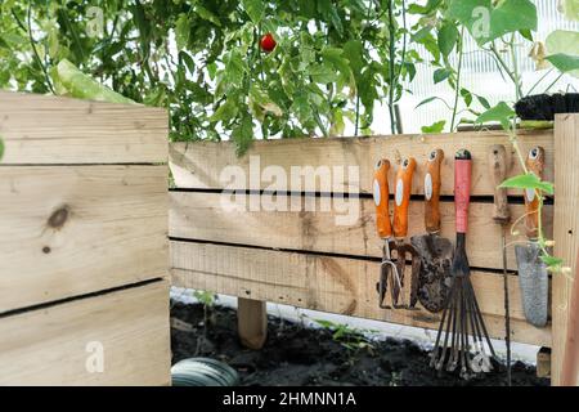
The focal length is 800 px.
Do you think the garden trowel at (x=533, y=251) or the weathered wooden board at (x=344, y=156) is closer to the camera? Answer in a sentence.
The garden trowel is nearer the lens.
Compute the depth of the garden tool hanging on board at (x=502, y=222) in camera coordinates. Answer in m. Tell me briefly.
Close to 1.40 m.
